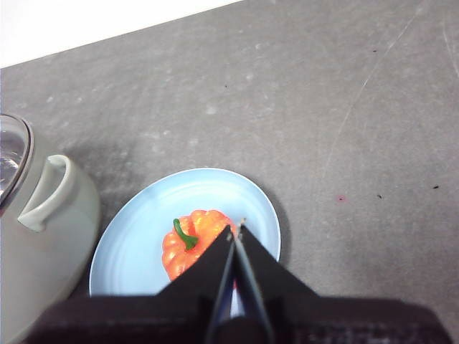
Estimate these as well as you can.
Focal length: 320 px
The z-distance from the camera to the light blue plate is 35.5 centimetres.
